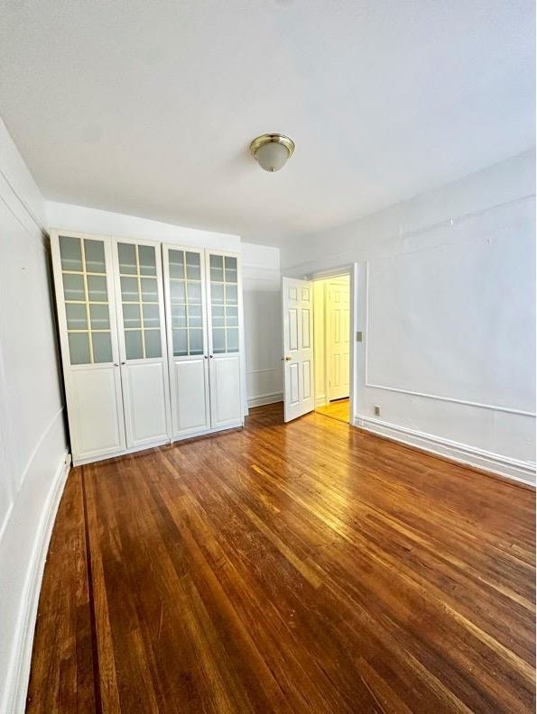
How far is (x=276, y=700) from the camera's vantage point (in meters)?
1.03

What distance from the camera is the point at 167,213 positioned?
3223 millimetres

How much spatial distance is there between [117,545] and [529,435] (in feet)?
10.2

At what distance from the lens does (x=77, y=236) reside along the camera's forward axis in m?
2.74

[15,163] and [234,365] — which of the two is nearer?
[15,163]

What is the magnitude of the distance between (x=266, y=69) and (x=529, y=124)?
70.4 inches

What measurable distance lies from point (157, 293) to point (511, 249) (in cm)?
330

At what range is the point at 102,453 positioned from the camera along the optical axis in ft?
9.75

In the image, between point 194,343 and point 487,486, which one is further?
point 194,343

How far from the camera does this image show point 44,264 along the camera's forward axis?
2668 millimetres

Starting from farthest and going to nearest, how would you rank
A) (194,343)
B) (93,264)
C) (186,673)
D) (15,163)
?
1. (194,343)
2. (93,264)
3. (15,163)
4. (186,673)

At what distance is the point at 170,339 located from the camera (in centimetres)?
329

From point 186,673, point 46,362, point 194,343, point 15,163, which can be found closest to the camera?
point 186,673

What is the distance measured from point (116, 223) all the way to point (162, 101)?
1.93 meters

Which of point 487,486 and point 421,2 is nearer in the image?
point 421,2

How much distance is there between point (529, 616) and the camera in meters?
1.32

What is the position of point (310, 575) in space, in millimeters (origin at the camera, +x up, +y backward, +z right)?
(-1166, -1547, 221)

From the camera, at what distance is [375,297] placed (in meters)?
3.39

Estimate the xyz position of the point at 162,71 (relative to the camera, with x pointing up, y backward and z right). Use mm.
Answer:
(1409, -1433, -521)

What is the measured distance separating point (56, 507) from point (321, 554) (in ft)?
6.46

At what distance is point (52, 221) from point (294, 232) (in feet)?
9.11

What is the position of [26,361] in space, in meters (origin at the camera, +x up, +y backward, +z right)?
(-0.03, -1.81, -1.51)

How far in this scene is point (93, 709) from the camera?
1.02 m
